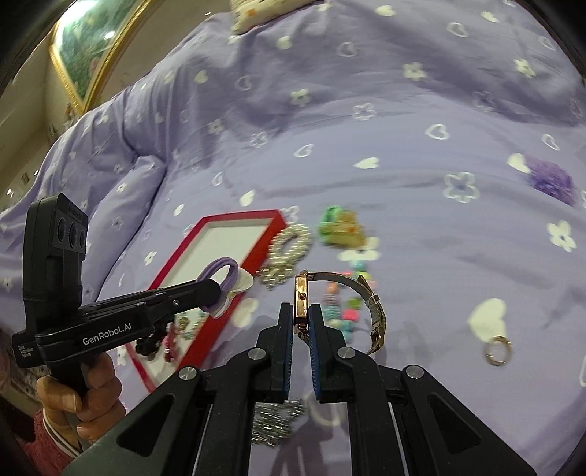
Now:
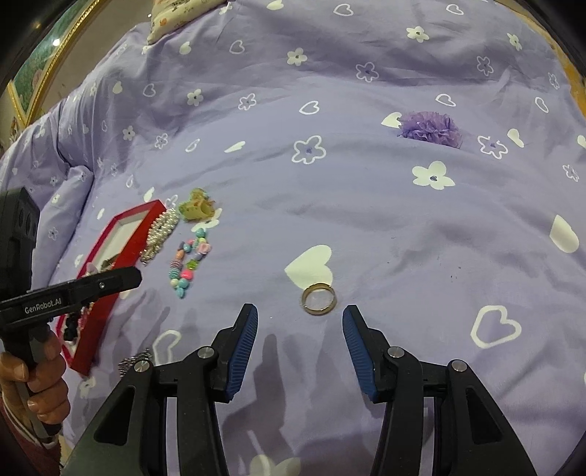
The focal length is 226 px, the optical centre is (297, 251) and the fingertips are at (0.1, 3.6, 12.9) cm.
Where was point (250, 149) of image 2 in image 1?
[390, 171]
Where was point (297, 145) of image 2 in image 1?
[448, 178]
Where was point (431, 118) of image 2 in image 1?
[555, 172]
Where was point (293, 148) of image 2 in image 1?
[443, 181]
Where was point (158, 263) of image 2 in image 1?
[291, 290]
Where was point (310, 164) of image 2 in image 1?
[465, 203]
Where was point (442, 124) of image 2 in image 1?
[565, 181]
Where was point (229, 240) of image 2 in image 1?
[397, 279]
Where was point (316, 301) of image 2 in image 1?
[496, 352]
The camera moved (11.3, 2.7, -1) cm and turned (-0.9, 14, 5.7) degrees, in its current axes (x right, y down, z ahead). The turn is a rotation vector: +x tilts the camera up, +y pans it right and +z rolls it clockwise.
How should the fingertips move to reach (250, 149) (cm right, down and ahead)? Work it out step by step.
Same point in image 1: (390, 171)
Lens distortion: too large to triangulate
Depth by eye: about 30.4 cm
Right of the camera: about -7.0 cm
Down from the camera: about -15.0 cm
From the fingertips = (right, down, depth) - fingertips = (-7.0, -15.0, 30.4) - (0.1, 3.6, 12.9) = (-7.1, -18.6, 17.5) cm
Between the fingers? no
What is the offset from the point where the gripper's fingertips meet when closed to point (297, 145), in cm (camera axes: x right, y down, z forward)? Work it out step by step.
Same point in image 1: (448, 178)
Lens distortion: too large to triangulate
Depth by eye: about 26.1 cm
Right of the camera: about -0.1 cm
Down from the camera: about -13.3 cm
From the fingertips = (right, down, depth) - fingertips = (-0.1, -13.3, 26.1) - (0.1, 3.6, 12.9) = (-0.2, -16.9, 13.2) cm
Between the fingers? no
